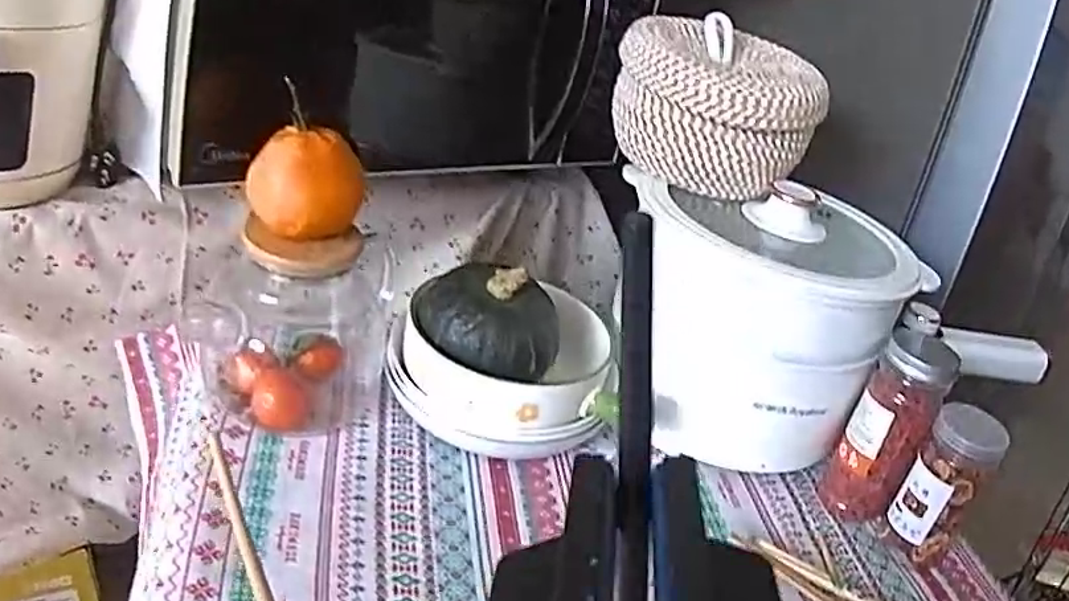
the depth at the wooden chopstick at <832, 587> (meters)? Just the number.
0.516

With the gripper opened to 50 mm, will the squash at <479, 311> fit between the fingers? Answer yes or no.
No

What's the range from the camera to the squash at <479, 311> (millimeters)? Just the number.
540

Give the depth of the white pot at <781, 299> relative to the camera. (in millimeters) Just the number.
540

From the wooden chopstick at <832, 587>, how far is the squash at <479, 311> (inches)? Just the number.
12.0

